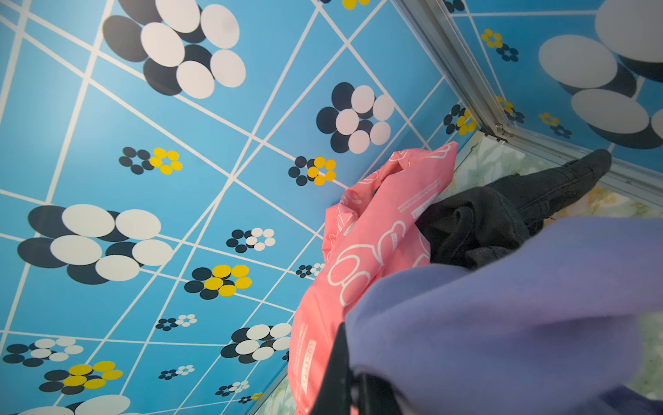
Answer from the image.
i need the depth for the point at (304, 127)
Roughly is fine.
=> 37 cm
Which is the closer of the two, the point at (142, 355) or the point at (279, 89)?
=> the point at (279, 89)
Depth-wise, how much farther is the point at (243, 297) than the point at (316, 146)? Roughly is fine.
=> 12 cm
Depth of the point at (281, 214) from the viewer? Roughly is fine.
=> 44 cm
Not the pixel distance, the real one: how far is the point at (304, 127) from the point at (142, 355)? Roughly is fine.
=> 57 cm
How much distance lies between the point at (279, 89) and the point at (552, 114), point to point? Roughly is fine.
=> 42 cm
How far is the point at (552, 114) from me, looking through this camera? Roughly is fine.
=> 36 cm
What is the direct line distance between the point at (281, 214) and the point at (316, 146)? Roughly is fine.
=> 14 cm
